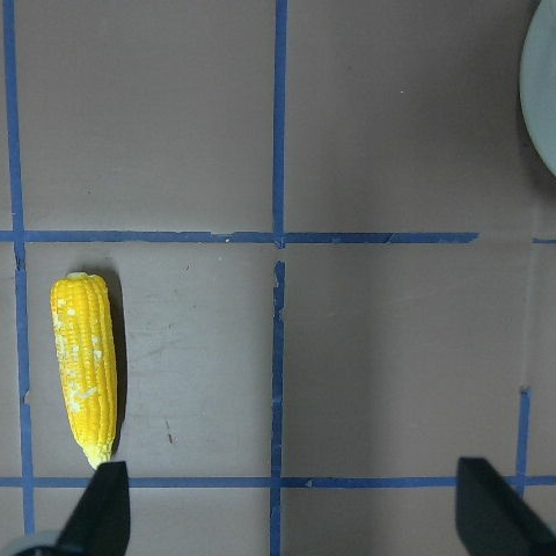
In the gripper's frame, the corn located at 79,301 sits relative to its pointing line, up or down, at 0.5 cm up.
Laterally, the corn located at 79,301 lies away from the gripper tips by 15.7 cm to the left.
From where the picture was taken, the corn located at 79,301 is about 45.8 cm away.
